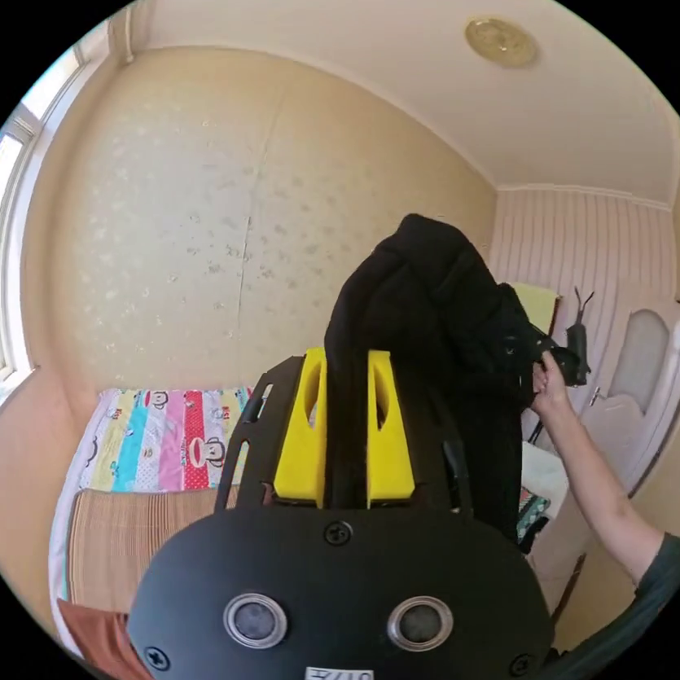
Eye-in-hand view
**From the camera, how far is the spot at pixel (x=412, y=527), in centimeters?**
4.4 cm

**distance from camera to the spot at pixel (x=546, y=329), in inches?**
62.5 in

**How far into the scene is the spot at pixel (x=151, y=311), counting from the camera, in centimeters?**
105.6 cm

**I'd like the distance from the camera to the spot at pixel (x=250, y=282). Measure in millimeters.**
1269 mm

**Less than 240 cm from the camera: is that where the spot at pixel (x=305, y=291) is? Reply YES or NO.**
YES

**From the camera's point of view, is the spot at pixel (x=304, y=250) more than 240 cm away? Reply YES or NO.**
NO

